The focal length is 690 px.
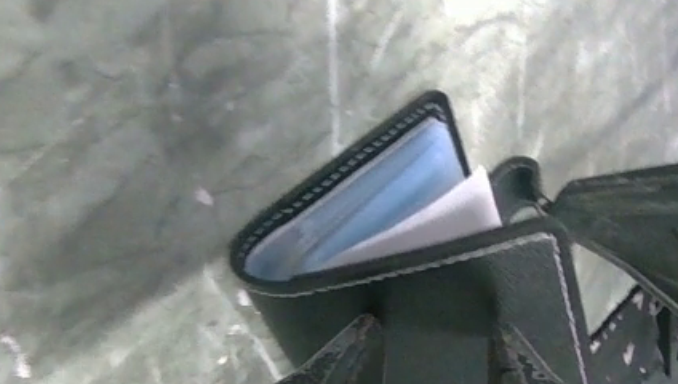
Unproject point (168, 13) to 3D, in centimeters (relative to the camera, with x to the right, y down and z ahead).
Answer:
(-3.3, -3.5, 14.8)

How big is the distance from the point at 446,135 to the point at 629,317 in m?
0.183

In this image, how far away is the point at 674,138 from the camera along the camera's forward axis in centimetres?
30.3

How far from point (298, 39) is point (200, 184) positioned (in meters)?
0.040

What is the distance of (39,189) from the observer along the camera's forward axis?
5.55 inches

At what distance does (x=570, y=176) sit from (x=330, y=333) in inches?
5.51

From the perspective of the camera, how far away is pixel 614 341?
0.316 meters

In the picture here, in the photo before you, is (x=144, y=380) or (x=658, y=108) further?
(x=658, y=108)

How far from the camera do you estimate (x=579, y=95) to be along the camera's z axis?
245 millimetres

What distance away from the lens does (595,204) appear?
0.190 m

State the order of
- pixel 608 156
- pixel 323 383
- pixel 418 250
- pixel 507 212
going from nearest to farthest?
pixel 323 383
pixel 418 250
pixel 507 212
pixel 608 156

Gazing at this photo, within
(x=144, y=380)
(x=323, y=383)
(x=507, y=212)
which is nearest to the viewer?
(x=323, y=383)

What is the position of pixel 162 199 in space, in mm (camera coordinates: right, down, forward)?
(-37, 2, 156)

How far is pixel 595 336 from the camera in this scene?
0.997 feet

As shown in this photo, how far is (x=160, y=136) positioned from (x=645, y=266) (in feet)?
0.457

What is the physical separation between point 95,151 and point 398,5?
0.273 feet

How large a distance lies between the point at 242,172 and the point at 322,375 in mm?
70

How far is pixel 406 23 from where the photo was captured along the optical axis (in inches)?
7.32

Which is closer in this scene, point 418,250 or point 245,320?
point 418,250

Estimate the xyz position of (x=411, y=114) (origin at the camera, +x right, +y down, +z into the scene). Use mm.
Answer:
(21, -21, 193)

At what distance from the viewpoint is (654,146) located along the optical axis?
0.963 ft

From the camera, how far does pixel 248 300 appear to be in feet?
0.579

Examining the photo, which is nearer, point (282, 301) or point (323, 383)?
point (323, 383)
